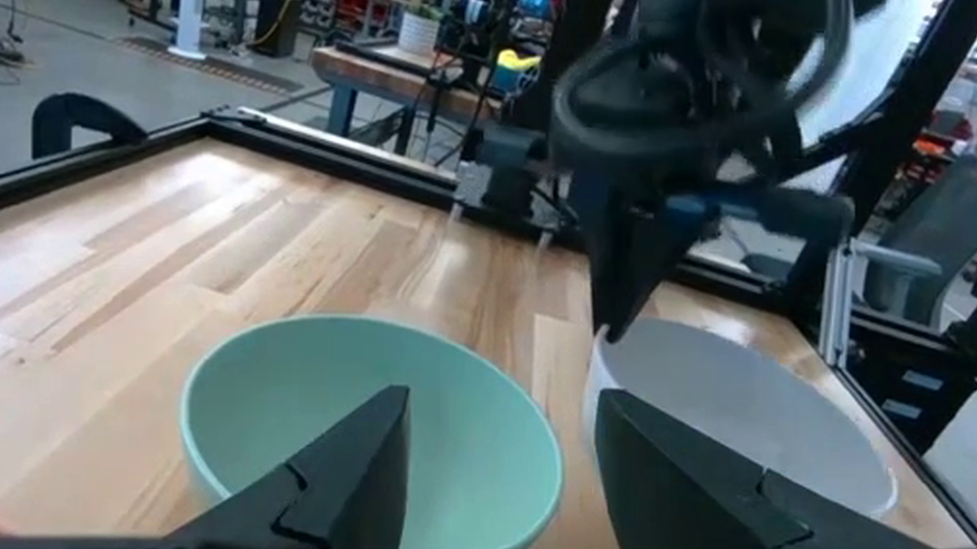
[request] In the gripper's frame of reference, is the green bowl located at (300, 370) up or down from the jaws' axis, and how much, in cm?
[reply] Down by 6.3 centimetres.
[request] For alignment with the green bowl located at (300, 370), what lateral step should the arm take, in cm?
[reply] Left by 7.9 centimetres.
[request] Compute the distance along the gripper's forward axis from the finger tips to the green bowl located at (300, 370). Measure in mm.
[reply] 152 millimetres.
